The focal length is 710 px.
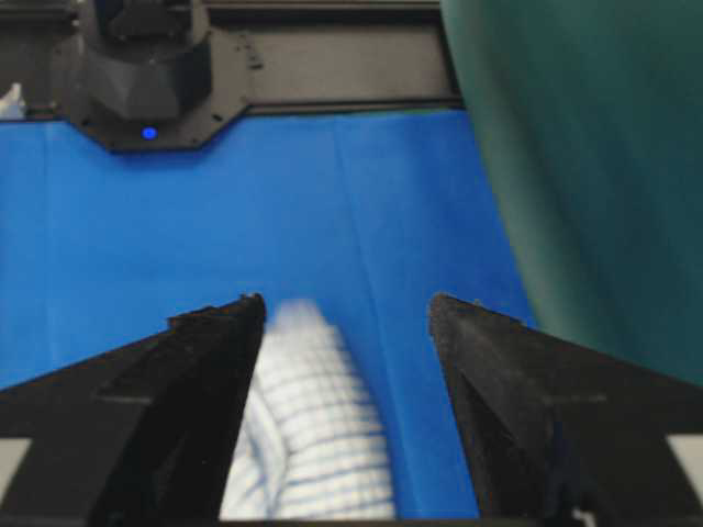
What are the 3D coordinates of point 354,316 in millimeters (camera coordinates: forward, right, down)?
(575, 6, 35)

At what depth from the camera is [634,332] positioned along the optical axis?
516 mm

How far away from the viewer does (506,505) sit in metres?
0.122

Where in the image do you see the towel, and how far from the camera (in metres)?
(319, 428), 0.541 metres

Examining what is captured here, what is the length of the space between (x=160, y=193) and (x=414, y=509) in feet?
1.066

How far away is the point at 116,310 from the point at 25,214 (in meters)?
0.114

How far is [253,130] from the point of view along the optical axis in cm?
64.9

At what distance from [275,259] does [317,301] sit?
51 mm

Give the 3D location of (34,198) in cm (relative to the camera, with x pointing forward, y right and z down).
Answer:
(57.8, -25.3, -6.1)

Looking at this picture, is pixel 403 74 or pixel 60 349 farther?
pixel 403 74

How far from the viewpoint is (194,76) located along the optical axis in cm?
61.0

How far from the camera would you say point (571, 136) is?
1.877ft

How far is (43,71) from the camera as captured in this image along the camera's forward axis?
642 millimetres

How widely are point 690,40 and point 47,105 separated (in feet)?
1.666

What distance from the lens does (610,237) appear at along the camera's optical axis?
0.536 m

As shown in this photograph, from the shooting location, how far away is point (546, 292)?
594 millimetres
